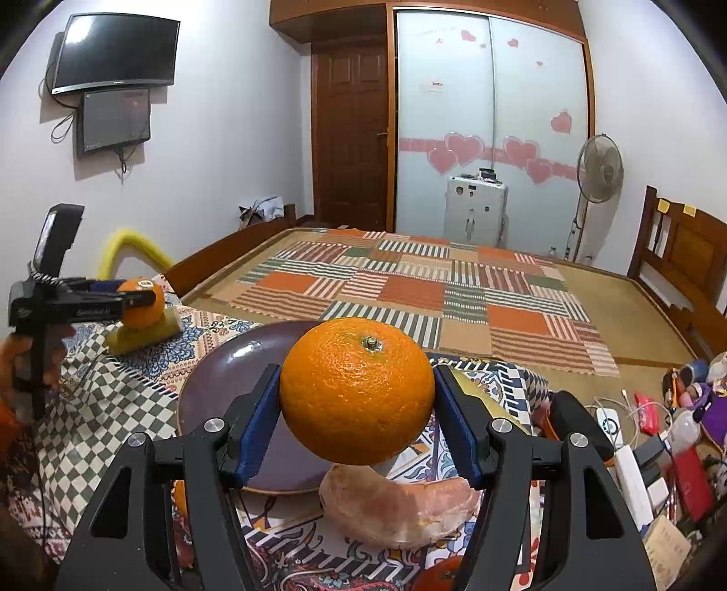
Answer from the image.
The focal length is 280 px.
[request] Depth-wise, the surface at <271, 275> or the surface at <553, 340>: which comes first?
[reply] The surface at <553, 340>
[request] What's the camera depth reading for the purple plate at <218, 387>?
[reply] About 22.9 cm
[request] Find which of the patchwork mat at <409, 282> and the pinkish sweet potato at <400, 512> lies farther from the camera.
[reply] The patchwork mat
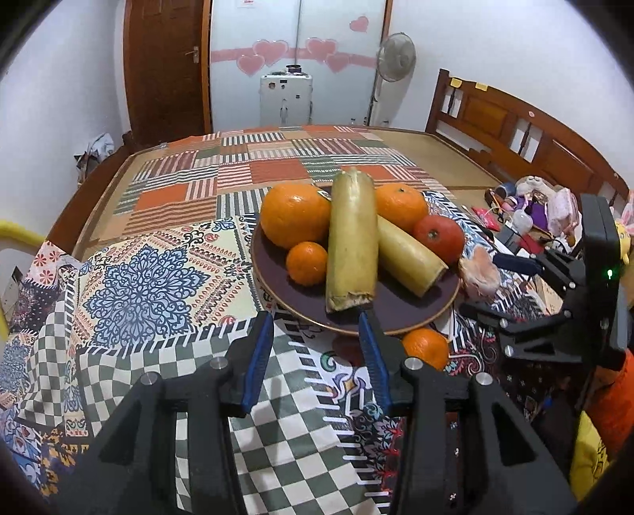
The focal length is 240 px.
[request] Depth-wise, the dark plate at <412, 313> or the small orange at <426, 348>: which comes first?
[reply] The small orange
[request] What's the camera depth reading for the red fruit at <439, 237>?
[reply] About 18.7 cm
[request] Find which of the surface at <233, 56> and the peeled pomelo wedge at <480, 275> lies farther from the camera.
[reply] The surface at <233, 56>
